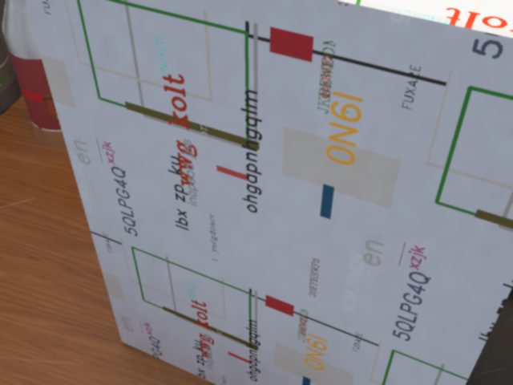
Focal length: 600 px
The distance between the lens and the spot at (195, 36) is 162 millimeters.
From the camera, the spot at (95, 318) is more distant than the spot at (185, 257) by 90 millimeters.
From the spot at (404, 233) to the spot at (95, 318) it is 206 millimeters.
